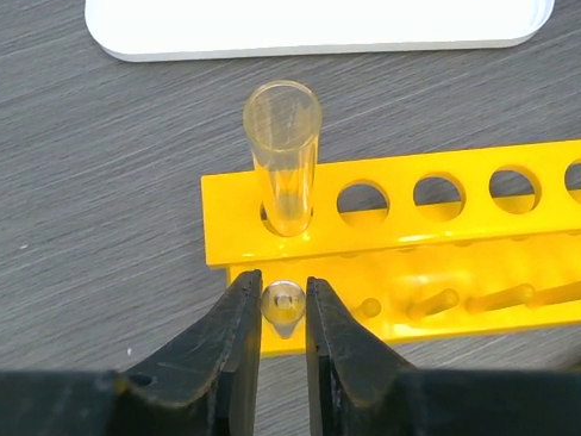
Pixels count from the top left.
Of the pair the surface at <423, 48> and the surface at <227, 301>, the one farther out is the surface at <423, 48>.
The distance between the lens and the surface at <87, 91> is 13.1in.
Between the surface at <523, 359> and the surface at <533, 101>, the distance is 6.2in.
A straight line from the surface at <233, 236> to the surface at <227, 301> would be 3.6in long.
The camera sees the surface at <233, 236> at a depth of 8.3in.
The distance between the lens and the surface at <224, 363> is 3.3in.
